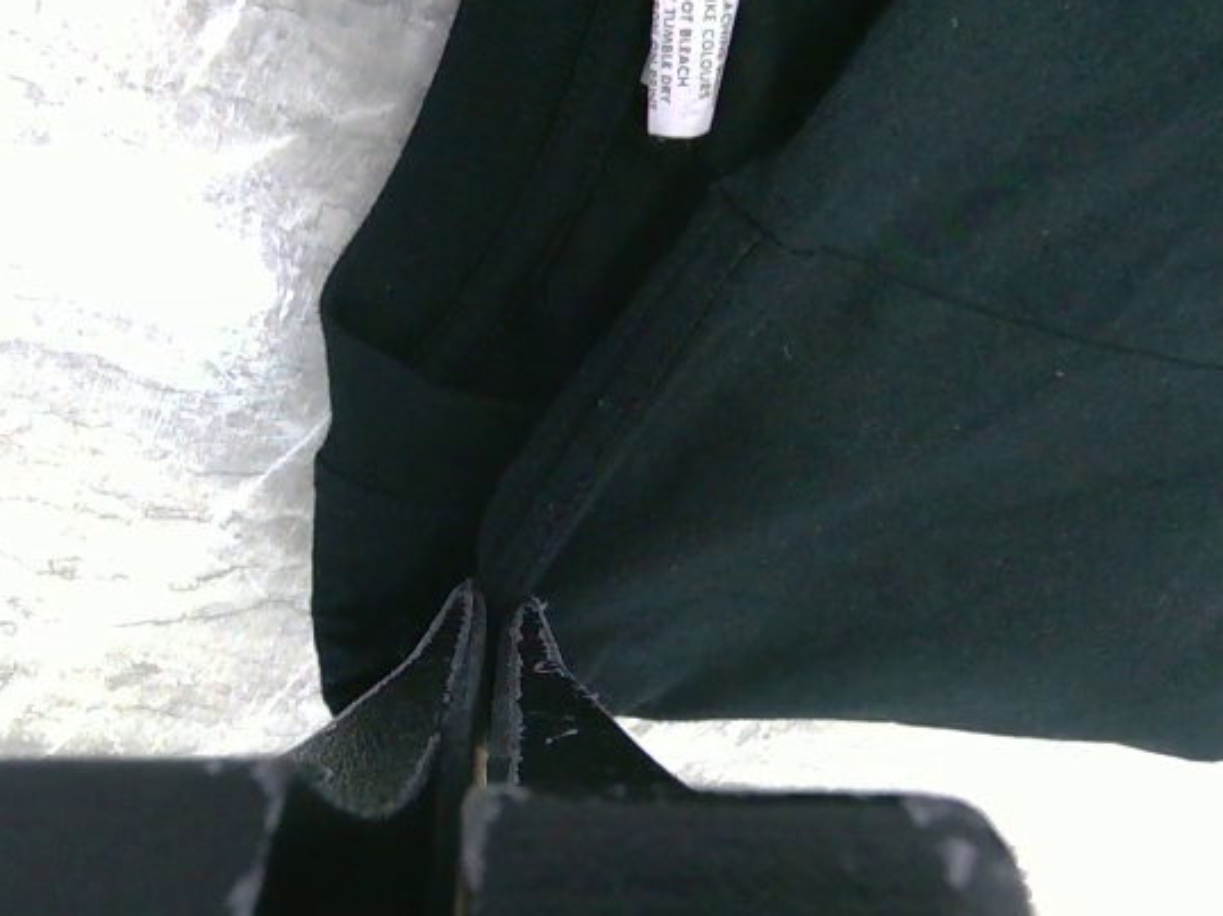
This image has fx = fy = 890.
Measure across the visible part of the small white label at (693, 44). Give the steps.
True span: about 1.1 cm
Endpoints: (652, 41), (727, 48)
Span in pixels = sqrt((727 - 652)^2 + (48 - 41)^2) = 75 px
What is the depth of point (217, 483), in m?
0.158
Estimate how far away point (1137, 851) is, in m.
0.263
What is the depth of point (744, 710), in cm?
20.0
